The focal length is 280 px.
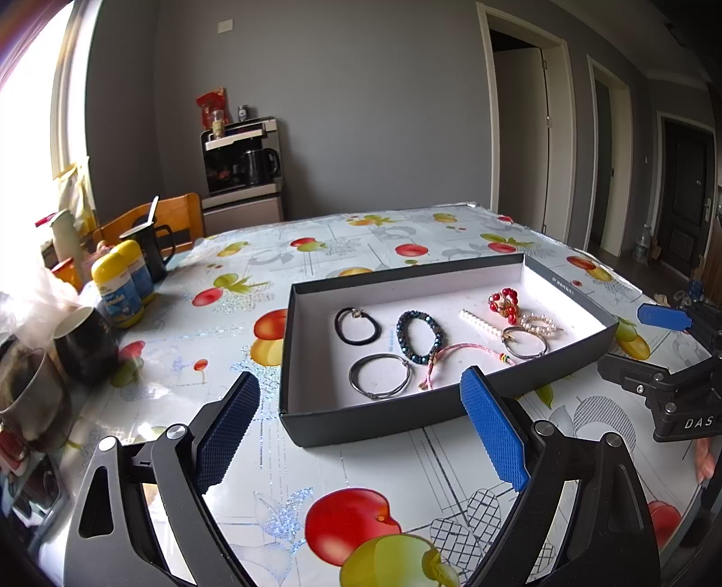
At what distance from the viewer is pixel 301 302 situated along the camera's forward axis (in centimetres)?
29.2

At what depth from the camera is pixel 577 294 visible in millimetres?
228

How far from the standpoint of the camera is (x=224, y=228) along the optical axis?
103.9 centimetres

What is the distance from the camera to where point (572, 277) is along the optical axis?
1.084 ft

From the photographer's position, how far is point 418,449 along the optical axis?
159 mm

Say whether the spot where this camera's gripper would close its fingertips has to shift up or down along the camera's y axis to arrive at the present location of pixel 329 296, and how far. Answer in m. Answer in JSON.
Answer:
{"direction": "up", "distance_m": 0.037}

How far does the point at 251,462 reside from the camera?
0.154 meters

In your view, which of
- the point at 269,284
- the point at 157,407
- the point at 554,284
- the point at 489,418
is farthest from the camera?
the point at 269,284

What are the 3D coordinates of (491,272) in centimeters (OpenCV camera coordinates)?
(16.1, -3.2, 31.7)

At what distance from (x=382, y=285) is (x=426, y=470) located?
198mm

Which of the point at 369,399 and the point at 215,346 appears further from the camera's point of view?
the point at 215,346

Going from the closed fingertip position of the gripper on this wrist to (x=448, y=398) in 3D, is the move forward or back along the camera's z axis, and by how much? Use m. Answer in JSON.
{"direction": "forward", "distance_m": 0.028}

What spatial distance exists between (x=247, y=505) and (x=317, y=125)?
150.3 cm

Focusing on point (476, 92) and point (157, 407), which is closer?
point (157, 407)

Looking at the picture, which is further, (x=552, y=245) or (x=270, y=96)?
(x=270, y=96)

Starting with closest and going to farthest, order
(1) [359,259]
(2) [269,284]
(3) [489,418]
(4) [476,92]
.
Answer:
1. (3) [489,418]
2. (2) [269,284]
3. (1) [359,259]
4. (4) [476,92]

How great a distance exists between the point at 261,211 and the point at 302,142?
0.500 m

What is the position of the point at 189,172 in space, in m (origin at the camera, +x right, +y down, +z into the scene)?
(-0.927, -0.682, 1.177)

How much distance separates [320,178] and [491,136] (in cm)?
109.7

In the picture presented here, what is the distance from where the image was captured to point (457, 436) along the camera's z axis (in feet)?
0.535

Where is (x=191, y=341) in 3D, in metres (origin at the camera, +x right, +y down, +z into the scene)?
(-0.197, 0.049, 0.277)

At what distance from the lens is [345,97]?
1.165 meters

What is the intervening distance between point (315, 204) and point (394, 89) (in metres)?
0.791

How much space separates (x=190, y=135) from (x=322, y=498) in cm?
162.1

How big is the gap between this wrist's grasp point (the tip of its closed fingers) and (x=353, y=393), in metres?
0.082

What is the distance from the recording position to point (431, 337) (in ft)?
0.827

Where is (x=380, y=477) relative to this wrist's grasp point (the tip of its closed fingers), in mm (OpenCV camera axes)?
(12, 74, 13)
